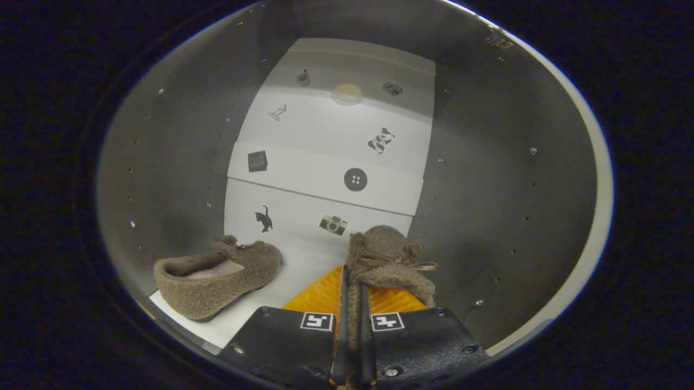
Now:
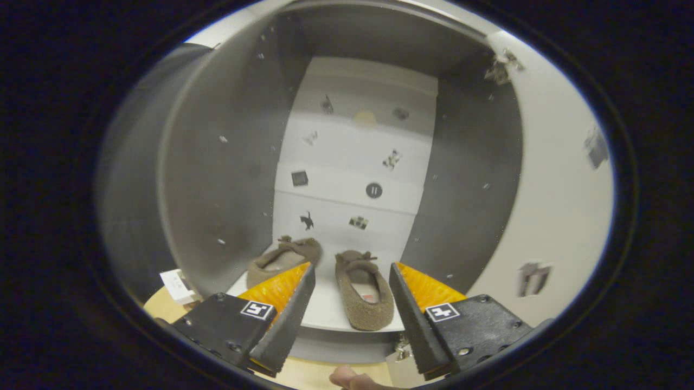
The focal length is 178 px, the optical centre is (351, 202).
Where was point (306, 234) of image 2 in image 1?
[261, 237]
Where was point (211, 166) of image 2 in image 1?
[145, 124]
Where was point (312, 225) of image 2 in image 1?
[271, 225]
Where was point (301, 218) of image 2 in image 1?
[257, 214]
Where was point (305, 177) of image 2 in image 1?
[264, 160]
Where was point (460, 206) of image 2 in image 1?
[489, 190]
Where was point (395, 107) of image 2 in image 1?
[386, 81]
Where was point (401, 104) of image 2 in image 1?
[393, 79]
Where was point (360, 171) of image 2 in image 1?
[338, 153]
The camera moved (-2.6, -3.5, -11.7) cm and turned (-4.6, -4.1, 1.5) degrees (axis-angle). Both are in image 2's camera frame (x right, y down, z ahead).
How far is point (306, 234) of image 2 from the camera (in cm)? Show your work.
In image 1: (261, 237)
Lens distortion: too large to triangulate
Depth by eye: about 42.7 cm
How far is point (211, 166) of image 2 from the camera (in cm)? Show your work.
In image 1: (145, 124)
Lens distortion: too large to triangulate
Depth by eye: about 16.9 cm
